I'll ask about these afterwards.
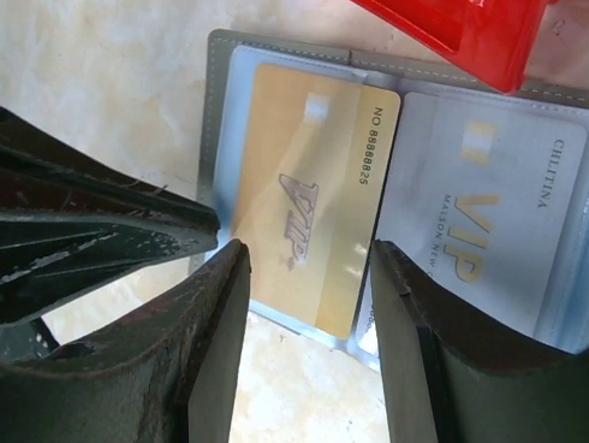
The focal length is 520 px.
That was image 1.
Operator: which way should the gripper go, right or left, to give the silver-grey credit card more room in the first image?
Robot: left
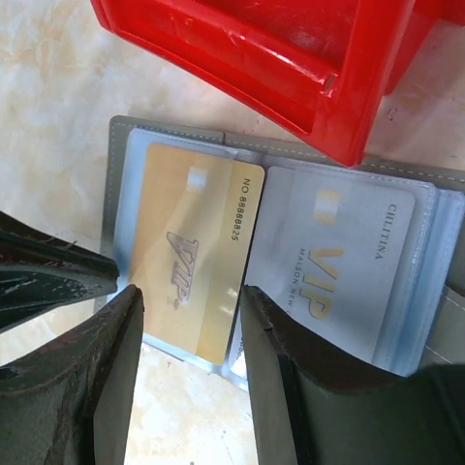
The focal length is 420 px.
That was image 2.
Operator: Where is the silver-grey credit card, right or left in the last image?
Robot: right
